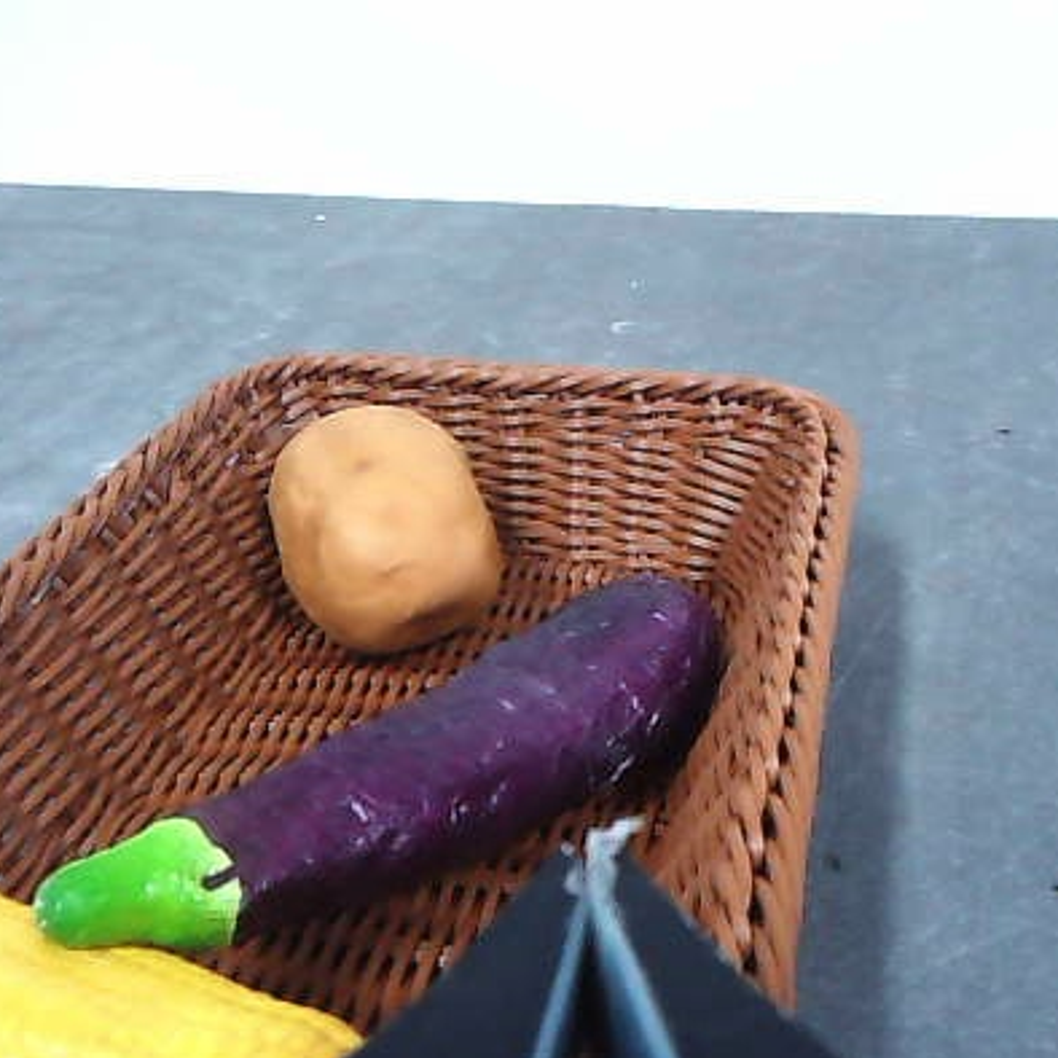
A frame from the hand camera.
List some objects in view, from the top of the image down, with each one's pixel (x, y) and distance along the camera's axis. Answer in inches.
1. brown round potato: [385, 535]; 11.8 in
2. purple eggplant: [618, 683]; 10.7 in

